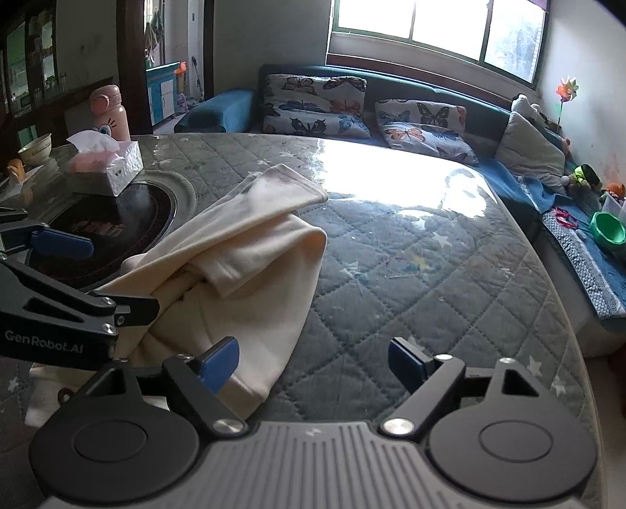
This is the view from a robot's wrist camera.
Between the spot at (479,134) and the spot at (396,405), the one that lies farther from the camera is the spot at (479,134).
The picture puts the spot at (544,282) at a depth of 0.3 m.
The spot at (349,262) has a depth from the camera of 0.3 m.
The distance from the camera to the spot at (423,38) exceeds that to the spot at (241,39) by 0.4 m.
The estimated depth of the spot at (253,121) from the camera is 1.5 m.
